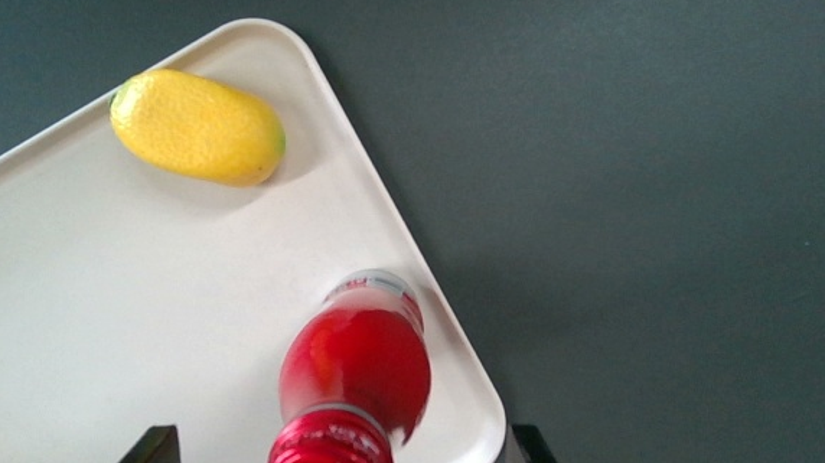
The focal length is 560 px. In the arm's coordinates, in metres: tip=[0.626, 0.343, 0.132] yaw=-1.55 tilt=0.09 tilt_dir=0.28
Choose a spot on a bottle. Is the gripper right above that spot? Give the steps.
Bottle: at (354, 446)
Where the gripper would land: (338, 435)
Offset right in the picture ≈ 0.007 m
Offset up in the picture ≈ 0.008 m
Picture right, in the arm's axes = (cos(yaw), sin(yaw)) = (cos(-1.55), sin(-1.55)) = (0.021, -1.000)
Picture up, in the arm's axes = (-sin(yaw), cos(yaw)) = (1.000, 0.021)
Move = offset right × picture right + offset up × picture up = 0.007 × (0.021, -1.000) + 0.008 × (1.000, 0.021) = (0.008, -0.007) m
New position = tip + move = (0.626, 0.343) + (0.008, -0.007) = (0.634, 0.336) m
Distance to move = √(0.008² + (-0.007)²) = 0.011 m
Lined up (within 0.02 m)? 0.011 < 0.02, so yes
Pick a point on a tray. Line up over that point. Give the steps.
Tray: at (80, 316)
Where the gripper would land: (338, 435)
Offset right in the picture ≈ -0.154 m
Offset up in the picture ≈ 0.011 m
Picture right, in the arm's axes = (cos(yaw), sin(yaw)) = (cos(-1.55), sin(-1.55)) = (0.021, -1.000)
Picture up, in the arm's axes = (-sin(yaw), cos(yaw)) = (1.000, 0.021)
Move = offset right × picture right + offset up × picture up = -0.154 × (0.021, -1.000) + 0.011 × (1.000, 0.021) = (0.008, 0.154) m
New position = tip + move = (0.626, 0.343) + (0.008, 0.154) = (0.634, 0.497) m
Distance to move = √(0.008² + 0.154²) = 0.154 m
Already lined up (within 0.02 m)? 0.154 ≥ 0.02, so no
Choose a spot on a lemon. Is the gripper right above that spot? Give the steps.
Lemon: at (196, 127)
Where the gripper would land: (338, 435)
Offset right in the picture ≈ -0.071 m
Offset up in the picture ≈ 0.104 m
Picture right, in the arm's axes = (cos(yaw), sin(yaw)) = (cos(-1.55), sin(-1.55)) = (0.021, -1.000)
Picture up, in the arm's axes = (-sin(yaw), cos(yaw)) = (1.000, 0.021)
Move = offset right × picture right + offset up × picture up = -0.071 × (0.021, -1.000) + 0.104 × (1.000, 0.021) = (0.103, 0.073) m
New position = tip + move = (0.626, 0.343) + (0.103, 0.073) = (0.729, 0.416) m
Distance to move = √(0.103² + 0.073²) = 0.126 m
Lined up (within 0.02 m)? 0.126 ≥ 0.02, so no
